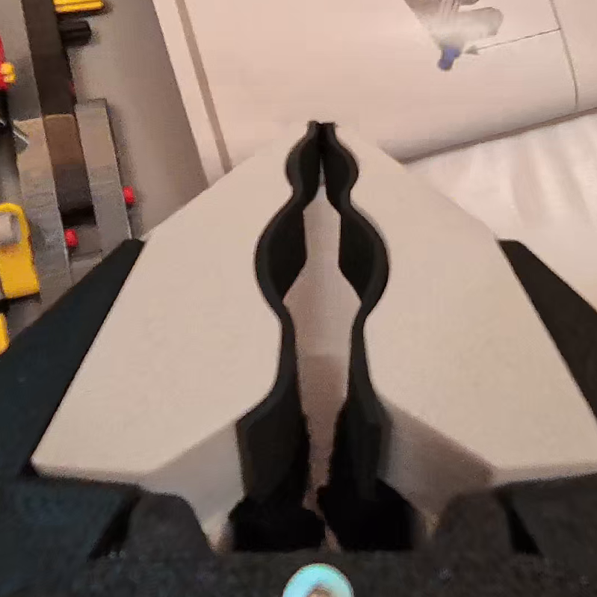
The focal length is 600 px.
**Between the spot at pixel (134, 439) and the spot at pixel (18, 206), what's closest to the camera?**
The closer one is the spot at pixel (134, 439).

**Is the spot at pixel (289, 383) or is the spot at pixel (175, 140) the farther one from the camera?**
The spot at pixel (175, 140) is deeper.

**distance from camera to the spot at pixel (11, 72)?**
It's roughly 0.14 metres from the lens.

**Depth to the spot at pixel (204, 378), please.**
Roughly 0.08 metres from the viewpoint.

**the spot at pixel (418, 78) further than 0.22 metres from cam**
no

